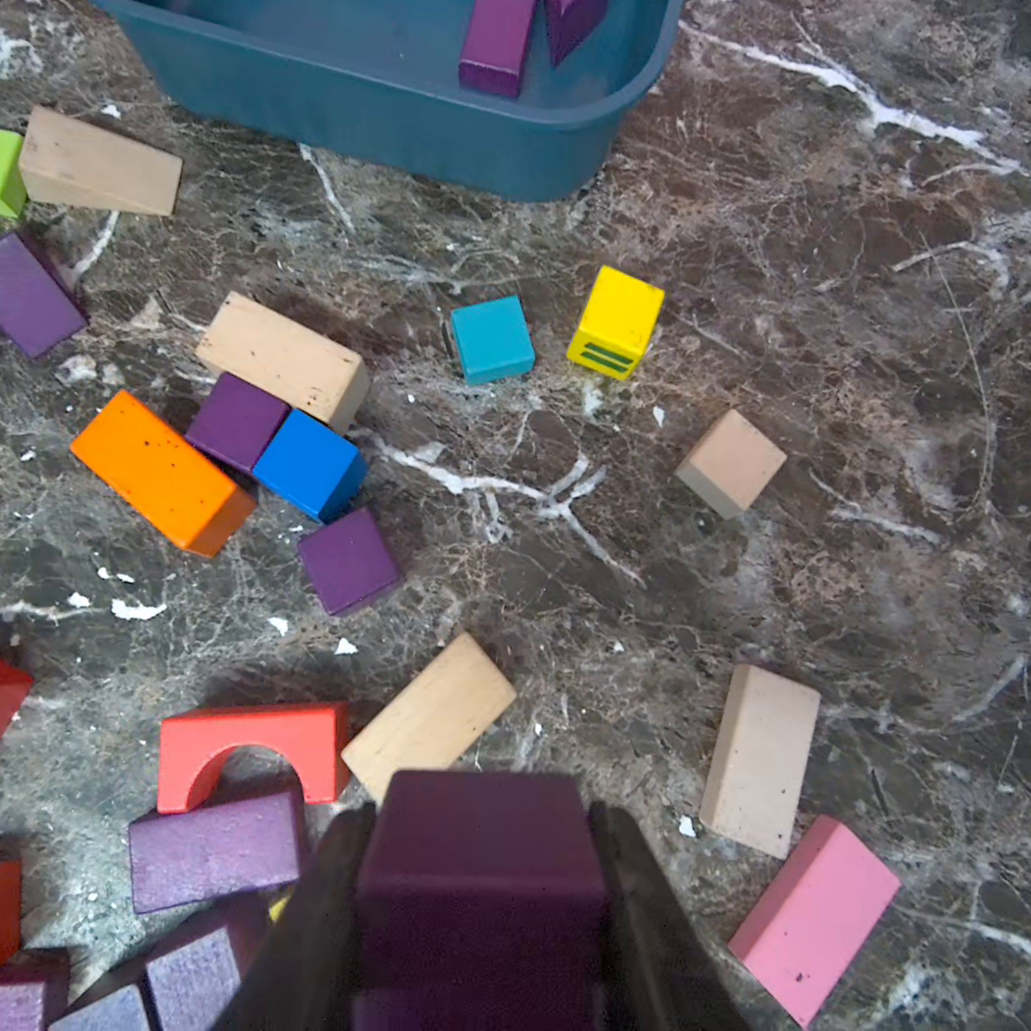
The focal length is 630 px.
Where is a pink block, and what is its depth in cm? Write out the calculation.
Location: (799, 940)
Endpoints: (766, 988), (864, 846)
Apparent span = sqrt((864 - 766)^2 + (988 - 846)^2) = 173 px
Physical span: about 5.9 cm
Distance = focal length * physical span / apparent span = 630 * 5.9 / 173 = 21.5 cm
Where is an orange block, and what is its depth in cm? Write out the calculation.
Location: (161, 476)
Endpoints: (135, 508), (190, 446)
Apparent span = sqrt((190 - 135)^2 + (508 - 446)^2) = 83 px
Physical span: about 2.9 cm
Distance = focal length * physical span / apparent span = 630 * 2.9 / 83 = 22.0 cm
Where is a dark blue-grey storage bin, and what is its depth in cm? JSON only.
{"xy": [297, 22], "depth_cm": 30.7}
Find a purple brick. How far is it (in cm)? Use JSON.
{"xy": [6, 278], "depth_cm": 25.6}
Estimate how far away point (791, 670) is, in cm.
25.8
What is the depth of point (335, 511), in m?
0.250
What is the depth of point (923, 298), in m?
0.295
